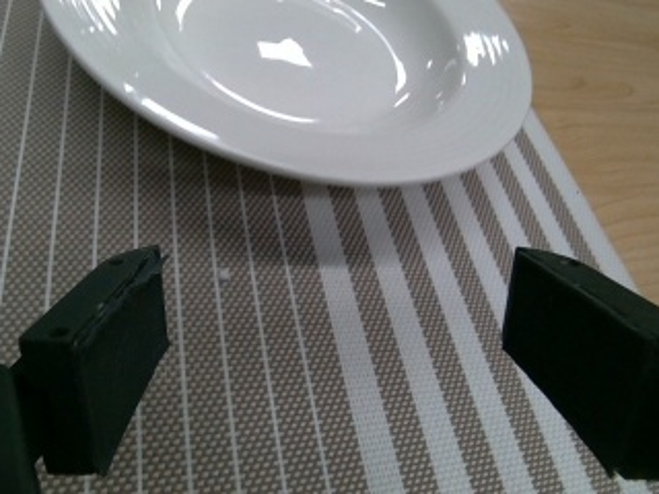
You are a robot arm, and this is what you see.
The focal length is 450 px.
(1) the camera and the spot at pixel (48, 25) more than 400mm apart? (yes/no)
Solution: no
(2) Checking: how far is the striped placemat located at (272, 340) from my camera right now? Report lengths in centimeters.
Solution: That's 14.5cm.
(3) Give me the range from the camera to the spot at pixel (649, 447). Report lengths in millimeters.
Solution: Maybe 69mm.
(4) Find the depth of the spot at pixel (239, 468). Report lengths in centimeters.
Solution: The depth is 12.4cm.
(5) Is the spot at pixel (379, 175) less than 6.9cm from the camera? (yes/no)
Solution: no
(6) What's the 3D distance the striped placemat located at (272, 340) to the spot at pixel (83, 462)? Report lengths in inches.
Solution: That's roughly 3.3in.
